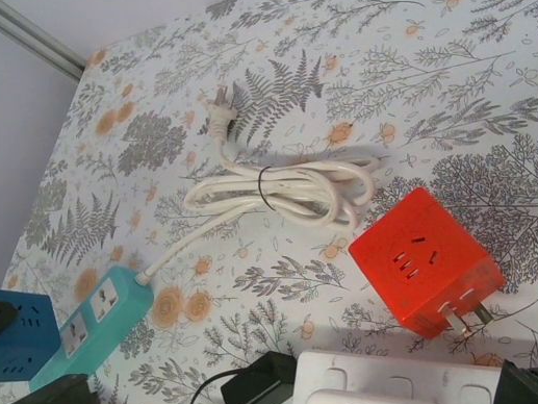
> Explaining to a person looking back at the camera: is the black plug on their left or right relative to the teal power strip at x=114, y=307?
left
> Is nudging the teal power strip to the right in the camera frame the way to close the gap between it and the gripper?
yes
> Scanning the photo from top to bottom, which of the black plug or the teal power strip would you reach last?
the black plug
